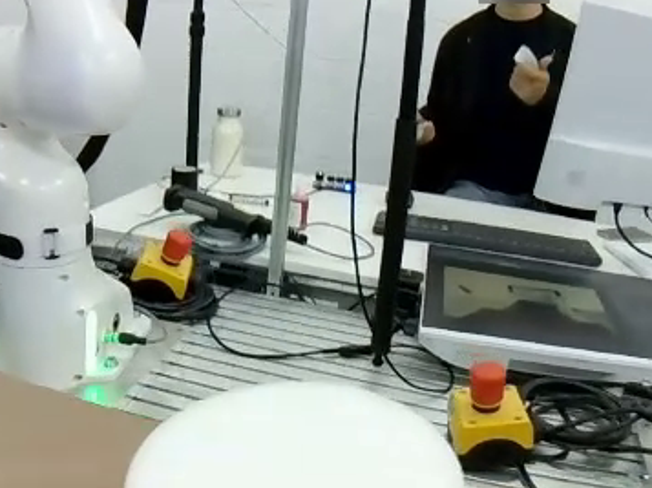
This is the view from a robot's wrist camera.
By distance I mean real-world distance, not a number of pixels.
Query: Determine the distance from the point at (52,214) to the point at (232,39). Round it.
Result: 7 ft
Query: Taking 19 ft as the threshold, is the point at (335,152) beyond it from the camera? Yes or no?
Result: no
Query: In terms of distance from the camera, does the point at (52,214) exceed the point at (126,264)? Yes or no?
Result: no
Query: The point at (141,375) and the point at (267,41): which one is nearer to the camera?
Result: the point at (141,375)
